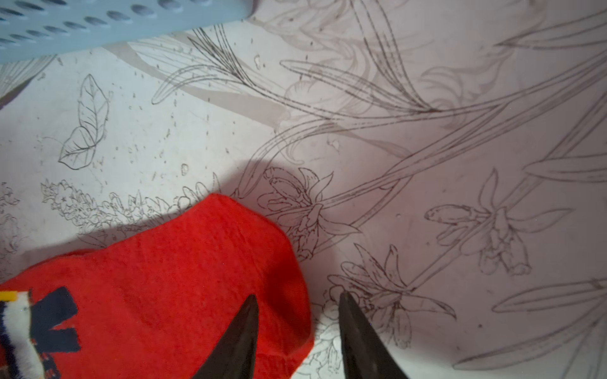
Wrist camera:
If I wanted my jaws lined up with the blue perforated basket @ [55, 16], how far would I slide sideways? (Unit: cm) Answer in JSON. Use signs: + is right. -> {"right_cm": -11.4}
Compute the depth of the blue perforated basket @ [55, 16] in camera coordinates. (Unit: cm) Answer in JSON. -> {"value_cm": 10.0}
